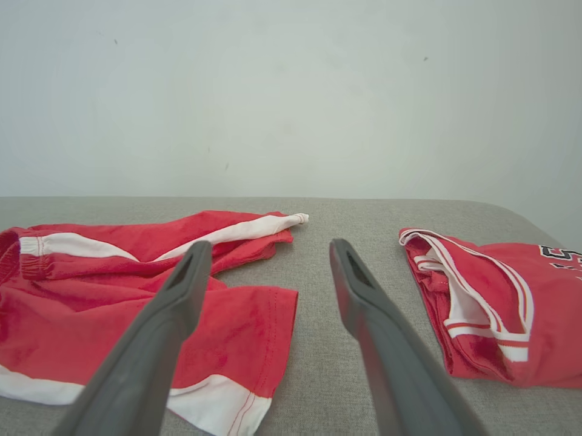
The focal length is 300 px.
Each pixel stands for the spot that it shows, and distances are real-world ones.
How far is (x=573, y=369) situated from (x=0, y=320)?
43.9 cm

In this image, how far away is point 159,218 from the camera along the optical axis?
39.6 cm

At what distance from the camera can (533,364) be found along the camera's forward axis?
0.188 metres

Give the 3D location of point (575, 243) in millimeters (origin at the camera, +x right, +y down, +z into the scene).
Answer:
(663, 58, 689)

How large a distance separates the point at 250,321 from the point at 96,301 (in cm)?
13.0

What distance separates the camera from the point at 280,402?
185mm

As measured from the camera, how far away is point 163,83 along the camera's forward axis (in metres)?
0.582

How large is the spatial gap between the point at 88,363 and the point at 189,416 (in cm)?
8.2

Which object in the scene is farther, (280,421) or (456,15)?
(456,15)

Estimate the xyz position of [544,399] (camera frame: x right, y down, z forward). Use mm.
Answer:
(170, 121, 187)

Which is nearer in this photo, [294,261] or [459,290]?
[459,290]

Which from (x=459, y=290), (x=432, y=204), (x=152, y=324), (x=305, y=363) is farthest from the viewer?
(x=432, y=204)

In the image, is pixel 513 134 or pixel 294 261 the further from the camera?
pixel 513 134

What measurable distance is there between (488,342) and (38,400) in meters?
0.311

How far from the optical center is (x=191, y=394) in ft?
0.587

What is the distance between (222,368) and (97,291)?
120mm

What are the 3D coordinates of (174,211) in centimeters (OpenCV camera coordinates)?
(-17.2, -0.9, 42.2)

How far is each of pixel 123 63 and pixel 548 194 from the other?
91.7cm

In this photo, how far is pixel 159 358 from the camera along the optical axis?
6.3 centimetres

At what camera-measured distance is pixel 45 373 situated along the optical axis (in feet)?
0.609

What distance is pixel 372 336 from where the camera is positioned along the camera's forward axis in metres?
0.073

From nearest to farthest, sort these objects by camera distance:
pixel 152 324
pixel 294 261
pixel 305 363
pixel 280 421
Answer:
pixel 152 324, pixel 280 421, pixel 305 363, pixel 294 261

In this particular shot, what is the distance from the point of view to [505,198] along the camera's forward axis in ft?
2.153
